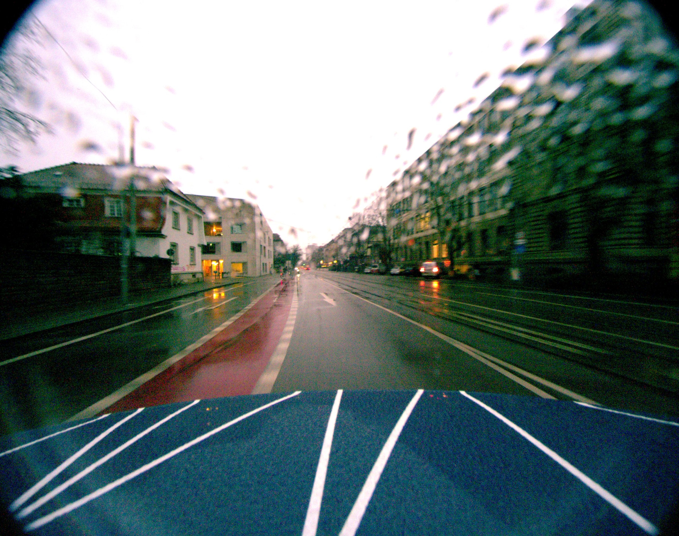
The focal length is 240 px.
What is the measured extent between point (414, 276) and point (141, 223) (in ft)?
94.3

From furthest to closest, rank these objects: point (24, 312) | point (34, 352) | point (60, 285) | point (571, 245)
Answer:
point (571, 245) > point (60, 285) > point (24, 312) > point (34, 352)

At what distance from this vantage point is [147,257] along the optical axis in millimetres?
19044

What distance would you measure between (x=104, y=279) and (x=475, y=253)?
33.4m

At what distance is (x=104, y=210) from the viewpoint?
18716mm

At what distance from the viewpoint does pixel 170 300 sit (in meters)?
13.4

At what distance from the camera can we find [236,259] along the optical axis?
4180 centimetres

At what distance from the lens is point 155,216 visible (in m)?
19.3

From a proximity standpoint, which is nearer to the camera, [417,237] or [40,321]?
[40,321]

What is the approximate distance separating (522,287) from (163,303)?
69.8ft

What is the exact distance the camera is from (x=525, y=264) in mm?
21986

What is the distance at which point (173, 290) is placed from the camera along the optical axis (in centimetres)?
1829

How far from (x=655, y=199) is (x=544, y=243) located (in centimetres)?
620

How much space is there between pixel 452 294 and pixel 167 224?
880 inches

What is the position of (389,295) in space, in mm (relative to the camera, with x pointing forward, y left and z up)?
(12385, -2551, -1311)

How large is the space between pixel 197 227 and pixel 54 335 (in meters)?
22.4

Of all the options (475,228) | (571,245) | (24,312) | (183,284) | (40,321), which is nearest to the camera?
(40,321)

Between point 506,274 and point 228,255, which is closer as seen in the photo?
point 506,274

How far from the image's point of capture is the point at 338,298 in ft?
40.6

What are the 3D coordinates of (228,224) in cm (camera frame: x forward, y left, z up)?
(4148, 1949, 794)

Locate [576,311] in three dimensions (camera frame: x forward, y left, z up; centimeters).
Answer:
(776, -768, -133)

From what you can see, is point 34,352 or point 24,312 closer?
point 34,352

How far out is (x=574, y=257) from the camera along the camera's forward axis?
710 inches
